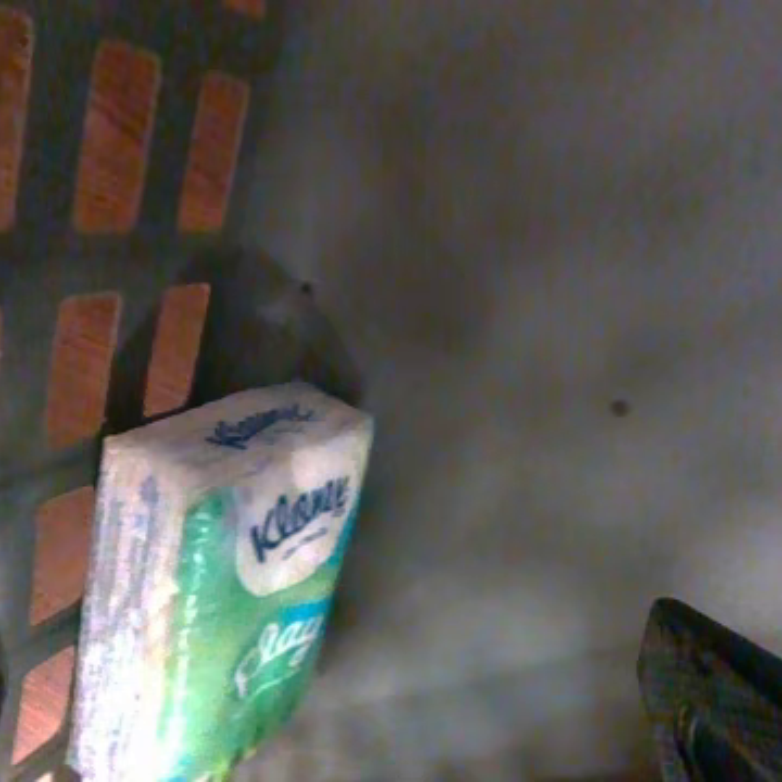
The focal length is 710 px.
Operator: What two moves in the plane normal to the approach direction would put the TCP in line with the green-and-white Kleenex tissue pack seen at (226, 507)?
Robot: Left: 1.5 centimeters and up: 0.6 centimeters.
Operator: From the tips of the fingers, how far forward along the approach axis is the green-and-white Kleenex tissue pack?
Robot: 2.3 centimeters.
